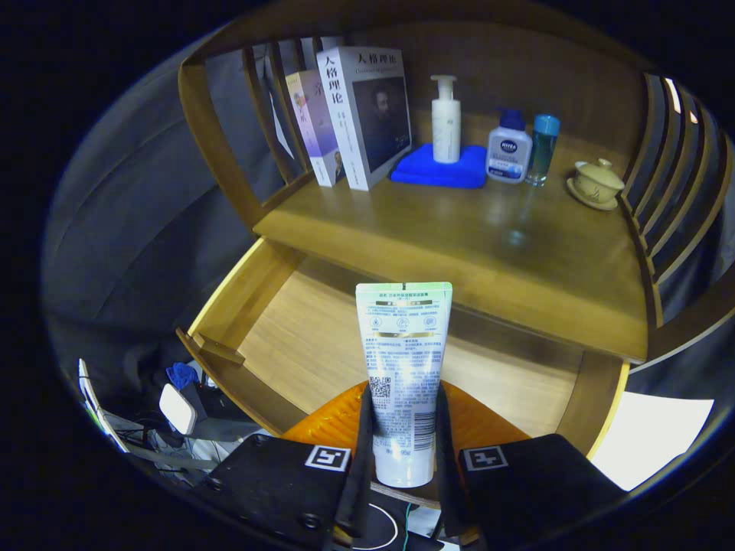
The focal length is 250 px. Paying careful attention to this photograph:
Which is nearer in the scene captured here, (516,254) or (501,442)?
(501,442)

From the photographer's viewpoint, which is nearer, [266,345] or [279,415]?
[279,415]

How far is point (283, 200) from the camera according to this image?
0.38 metres

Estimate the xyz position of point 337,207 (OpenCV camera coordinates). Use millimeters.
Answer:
(-44, -107, 335)

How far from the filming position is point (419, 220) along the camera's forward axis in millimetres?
284

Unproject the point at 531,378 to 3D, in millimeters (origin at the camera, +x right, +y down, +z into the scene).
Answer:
(200, 149, 239)

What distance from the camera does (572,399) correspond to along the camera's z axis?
0.19 metres

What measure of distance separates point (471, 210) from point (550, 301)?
0.518 ft

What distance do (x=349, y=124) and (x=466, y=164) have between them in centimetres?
18.3

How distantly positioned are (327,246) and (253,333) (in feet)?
0.74

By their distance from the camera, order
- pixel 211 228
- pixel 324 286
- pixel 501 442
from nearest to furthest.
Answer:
pixel 501 442 < pixel 324 286 < pixel 211 228

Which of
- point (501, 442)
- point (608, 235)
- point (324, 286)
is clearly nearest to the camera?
point (501, 442)

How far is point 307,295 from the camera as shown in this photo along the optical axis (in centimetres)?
40.5

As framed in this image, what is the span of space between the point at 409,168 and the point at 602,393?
0.41 m

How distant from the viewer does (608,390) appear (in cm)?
12.5

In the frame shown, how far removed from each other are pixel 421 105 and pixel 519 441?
20.27 inches

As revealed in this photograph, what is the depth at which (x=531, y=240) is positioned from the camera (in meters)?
0.23

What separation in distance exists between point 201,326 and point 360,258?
0.26 meters

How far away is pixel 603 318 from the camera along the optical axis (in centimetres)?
15.2

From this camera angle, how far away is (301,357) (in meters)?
0.34

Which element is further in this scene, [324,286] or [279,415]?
[324,286]

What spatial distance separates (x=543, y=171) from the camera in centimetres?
27.1

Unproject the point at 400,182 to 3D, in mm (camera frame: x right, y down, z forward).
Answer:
(44, -159, 348)
